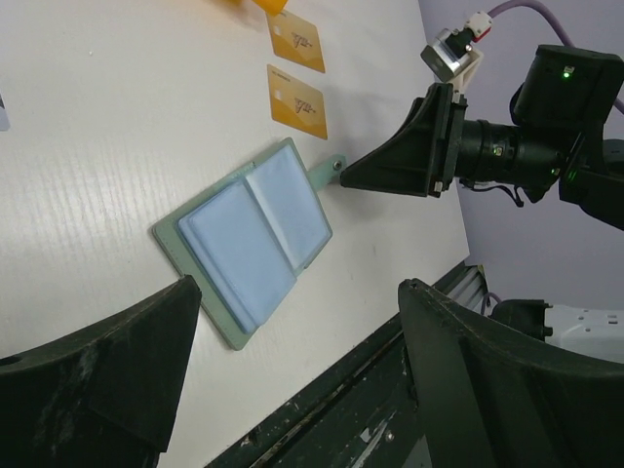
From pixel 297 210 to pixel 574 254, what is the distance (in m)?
0.611

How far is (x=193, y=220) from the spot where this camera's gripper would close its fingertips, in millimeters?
125

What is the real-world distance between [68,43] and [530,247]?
0.770 metres

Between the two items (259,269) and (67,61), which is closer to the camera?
(67,61)

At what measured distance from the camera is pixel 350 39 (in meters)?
0.483

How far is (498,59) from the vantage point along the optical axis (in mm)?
708

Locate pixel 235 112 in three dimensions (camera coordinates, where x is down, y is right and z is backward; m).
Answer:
(-0.101, -0.063, -0.304)

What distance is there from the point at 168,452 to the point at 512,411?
0.218m

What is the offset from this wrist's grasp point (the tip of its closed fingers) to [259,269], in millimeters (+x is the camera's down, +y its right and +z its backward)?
(4, -34, -134)

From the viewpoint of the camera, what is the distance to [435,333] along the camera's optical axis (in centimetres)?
10.6

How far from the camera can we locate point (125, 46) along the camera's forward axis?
235mm

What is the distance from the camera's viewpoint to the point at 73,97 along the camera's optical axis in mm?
207

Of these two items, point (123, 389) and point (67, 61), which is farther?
point (67, 61)

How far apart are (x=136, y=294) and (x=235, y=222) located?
8.3 centimetres

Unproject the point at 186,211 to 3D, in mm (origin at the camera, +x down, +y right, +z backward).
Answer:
(-18, -85, -254)

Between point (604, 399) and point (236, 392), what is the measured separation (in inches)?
9.92

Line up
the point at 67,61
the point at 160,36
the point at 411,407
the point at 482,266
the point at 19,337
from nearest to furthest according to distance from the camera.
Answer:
the point at 19,337 → the point at 67,61 → the point at 160,36 → the point at 411,407 → the point at 482,266

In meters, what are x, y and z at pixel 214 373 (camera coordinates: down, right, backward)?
(0.090, -0.066, -0.254)

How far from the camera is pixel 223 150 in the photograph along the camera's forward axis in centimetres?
28.8

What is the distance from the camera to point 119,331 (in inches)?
3.52

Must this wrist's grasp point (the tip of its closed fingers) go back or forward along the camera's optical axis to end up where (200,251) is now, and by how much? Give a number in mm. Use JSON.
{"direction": "forward", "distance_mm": 99}

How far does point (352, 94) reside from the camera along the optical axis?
1.531 feet

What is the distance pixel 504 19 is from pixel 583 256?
45.8cm

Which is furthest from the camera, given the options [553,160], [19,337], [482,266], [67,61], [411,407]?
[482,266]

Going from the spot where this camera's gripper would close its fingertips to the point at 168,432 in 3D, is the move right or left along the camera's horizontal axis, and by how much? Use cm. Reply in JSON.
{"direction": "left", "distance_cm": 3.9}

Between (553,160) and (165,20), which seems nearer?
(165,20)

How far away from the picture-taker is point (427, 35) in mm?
771
